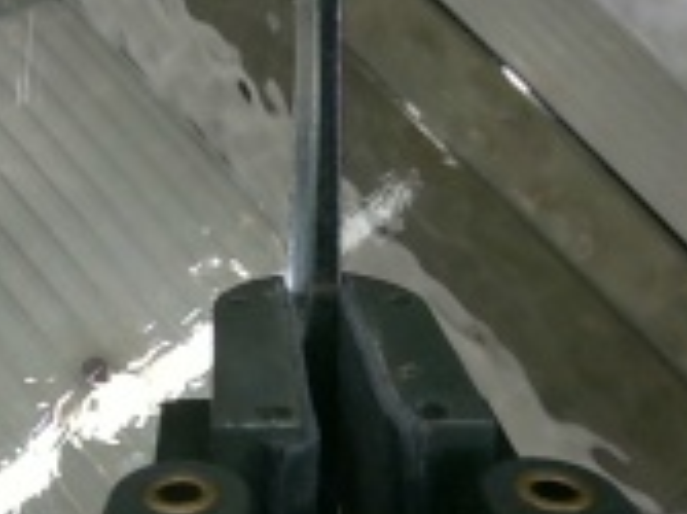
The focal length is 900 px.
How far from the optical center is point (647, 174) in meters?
0.337

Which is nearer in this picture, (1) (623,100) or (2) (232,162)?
(2) (232,162)

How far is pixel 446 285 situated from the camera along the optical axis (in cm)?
23.7

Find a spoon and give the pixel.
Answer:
[314,104]

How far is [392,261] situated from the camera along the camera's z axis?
0.813ft

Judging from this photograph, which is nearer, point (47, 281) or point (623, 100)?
point (47, 281)

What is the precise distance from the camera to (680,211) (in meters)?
0.332

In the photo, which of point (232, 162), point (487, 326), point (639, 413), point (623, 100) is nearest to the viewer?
point (639, 413)

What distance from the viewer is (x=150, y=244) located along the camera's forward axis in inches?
10.16

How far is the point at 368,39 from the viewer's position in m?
0.247

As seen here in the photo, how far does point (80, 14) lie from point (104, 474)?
0.508 feet

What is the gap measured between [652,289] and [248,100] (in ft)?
0.406

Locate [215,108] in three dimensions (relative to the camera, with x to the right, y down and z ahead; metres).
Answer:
(-0.041, -0.046, 0.280)

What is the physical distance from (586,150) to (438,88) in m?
0.042

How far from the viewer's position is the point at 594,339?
8.21 inches

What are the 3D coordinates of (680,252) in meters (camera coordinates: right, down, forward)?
(0.076, -0.001, 0.215)

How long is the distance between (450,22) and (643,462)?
0.116 meters

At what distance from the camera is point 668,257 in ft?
0.712
